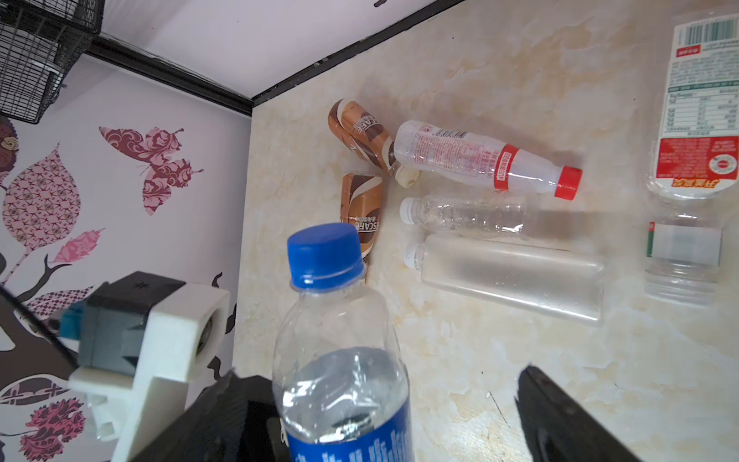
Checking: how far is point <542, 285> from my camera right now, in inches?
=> 12.4 in
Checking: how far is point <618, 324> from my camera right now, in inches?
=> 10.9 in
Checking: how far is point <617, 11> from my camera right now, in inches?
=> 11.2 in
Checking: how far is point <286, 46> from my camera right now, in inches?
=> 23.0 in
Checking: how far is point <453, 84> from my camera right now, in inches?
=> 15.7 in
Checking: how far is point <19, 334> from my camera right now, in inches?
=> 20.8 in
